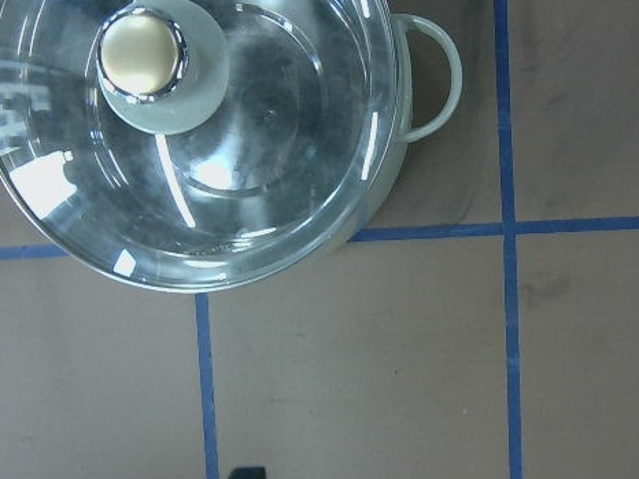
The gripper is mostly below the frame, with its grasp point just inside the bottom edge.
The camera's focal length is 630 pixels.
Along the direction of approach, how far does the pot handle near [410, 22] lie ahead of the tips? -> Roughly 21.4 cm ahead of the tips.
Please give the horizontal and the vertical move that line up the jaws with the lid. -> Slide 11.8 cm left and 11.9 cm up.
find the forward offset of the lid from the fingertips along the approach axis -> Close to 15.4 cm.
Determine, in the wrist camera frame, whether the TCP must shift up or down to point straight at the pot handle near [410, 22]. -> Move up in the image.
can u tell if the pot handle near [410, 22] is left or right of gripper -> Left, no doubt.
